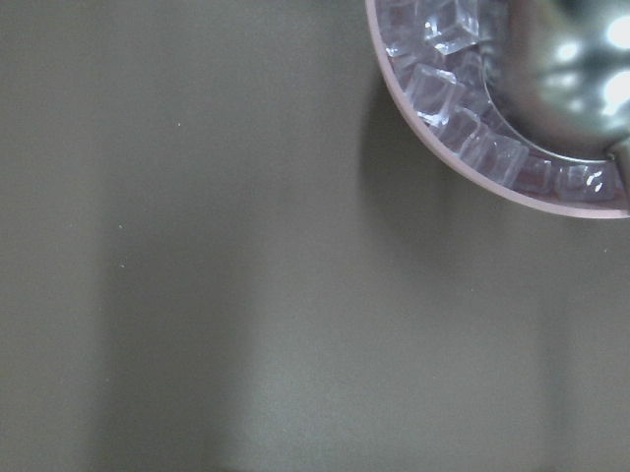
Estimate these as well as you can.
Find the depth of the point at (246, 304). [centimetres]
29.2 cm
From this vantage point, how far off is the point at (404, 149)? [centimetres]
28.6 cm
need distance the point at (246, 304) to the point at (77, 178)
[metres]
0.136 m
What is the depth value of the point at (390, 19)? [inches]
8.8 in
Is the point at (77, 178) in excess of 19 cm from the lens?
yes
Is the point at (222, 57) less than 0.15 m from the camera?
no
